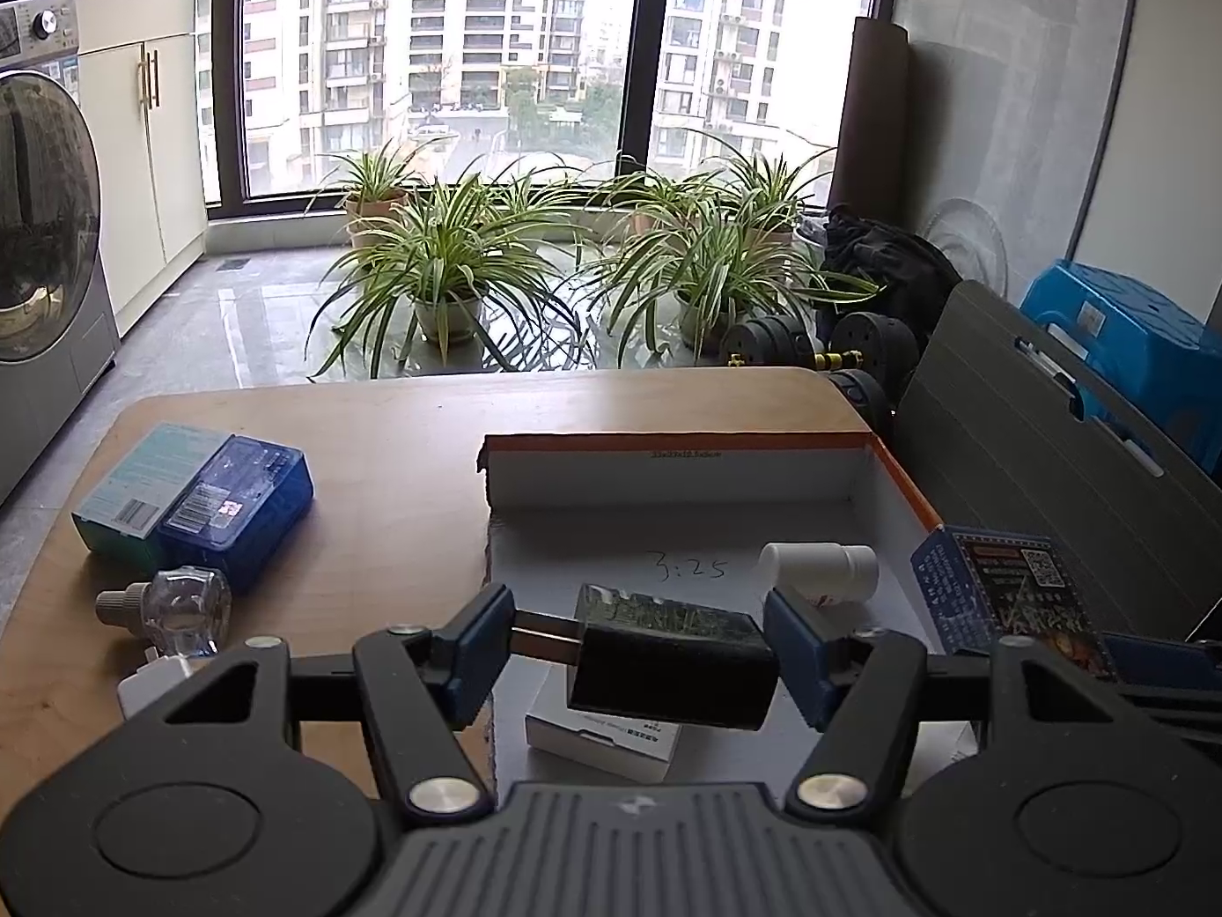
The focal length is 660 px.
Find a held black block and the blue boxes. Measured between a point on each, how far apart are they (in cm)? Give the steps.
Held black block: pixel (676, 672), depth ≈ 12.9 cm
Blue boxes: pixel (196, 505), depth ≈ 29.0 cm
Difference in the image plane ≈ 24.3 cm
Depth difference = 29.0 − 12.9 = 16.1 cm
Distance = √(difference in the image plane² + depth difference²) = √(24.3² + 16.1²) = 29.1 cm
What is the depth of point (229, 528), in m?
0.281
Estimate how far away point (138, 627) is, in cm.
23.6
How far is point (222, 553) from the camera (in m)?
0.270
